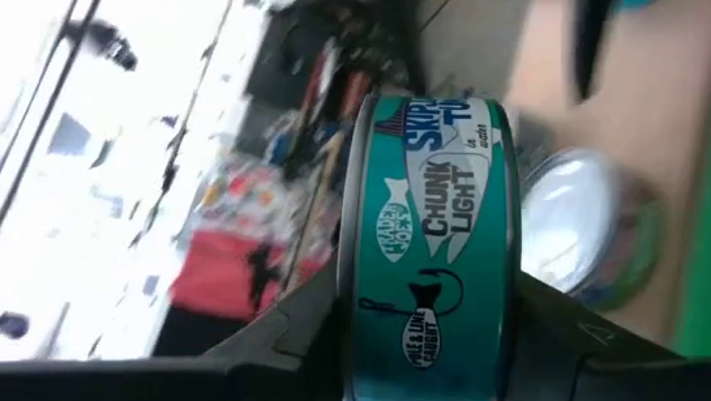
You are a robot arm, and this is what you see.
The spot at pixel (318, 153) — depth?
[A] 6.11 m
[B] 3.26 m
[B] 3.26 m
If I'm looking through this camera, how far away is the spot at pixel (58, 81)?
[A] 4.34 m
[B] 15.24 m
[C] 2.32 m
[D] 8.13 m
[C] 2.32 m
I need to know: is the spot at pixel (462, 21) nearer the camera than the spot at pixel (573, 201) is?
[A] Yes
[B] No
[B] No
